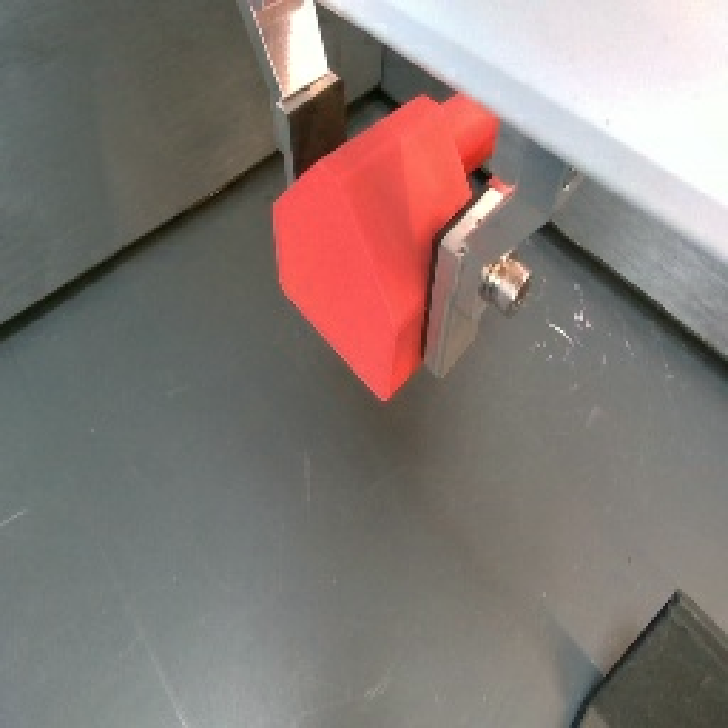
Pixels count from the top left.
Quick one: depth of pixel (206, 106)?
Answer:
244 mm
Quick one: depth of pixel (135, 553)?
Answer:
168 mm
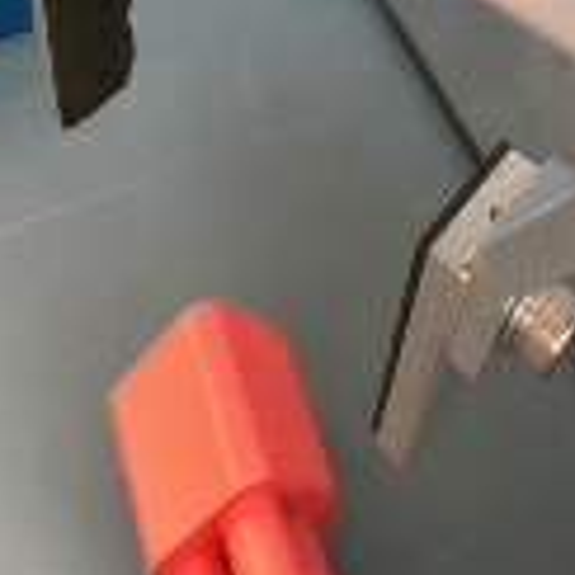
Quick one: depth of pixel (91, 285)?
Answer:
258 mm
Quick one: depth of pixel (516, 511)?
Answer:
231 mm
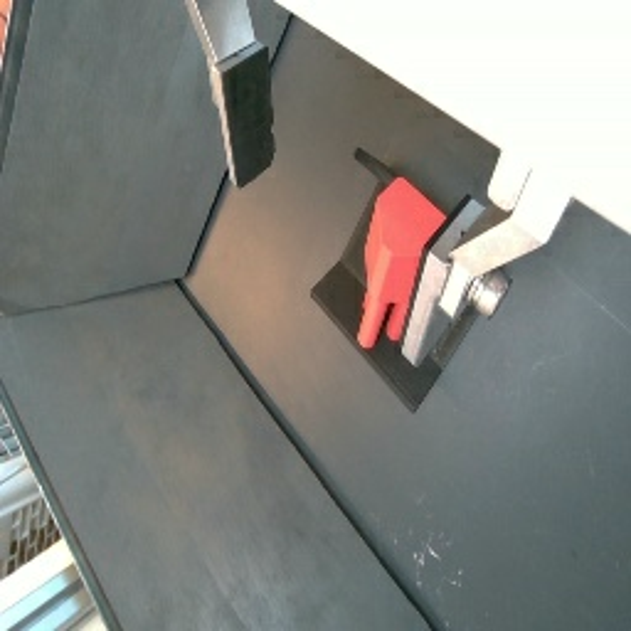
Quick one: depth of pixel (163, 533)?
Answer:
371 mm
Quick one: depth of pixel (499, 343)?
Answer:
310 mm
